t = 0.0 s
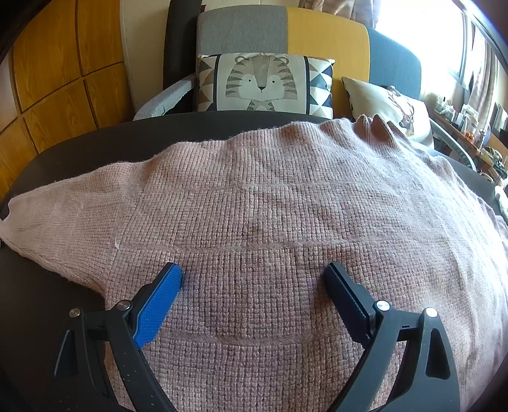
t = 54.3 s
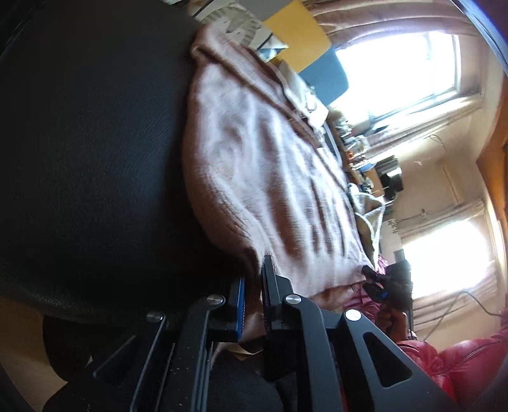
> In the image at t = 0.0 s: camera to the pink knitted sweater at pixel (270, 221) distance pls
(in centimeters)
13.5
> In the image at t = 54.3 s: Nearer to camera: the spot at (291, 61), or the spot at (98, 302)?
spot at (98, 302)
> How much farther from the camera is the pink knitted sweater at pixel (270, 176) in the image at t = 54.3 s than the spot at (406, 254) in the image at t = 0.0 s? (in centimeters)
9.9
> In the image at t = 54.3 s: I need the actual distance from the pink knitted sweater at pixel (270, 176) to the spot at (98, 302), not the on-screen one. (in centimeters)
19.1
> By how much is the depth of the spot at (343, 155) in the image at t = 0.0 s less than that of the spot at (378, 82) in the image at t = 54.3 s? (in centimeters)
99.6
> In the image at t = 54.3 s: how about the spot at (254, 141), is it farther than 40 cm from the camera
no
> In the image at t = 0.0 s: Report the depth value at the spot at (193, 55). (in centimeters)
62.4
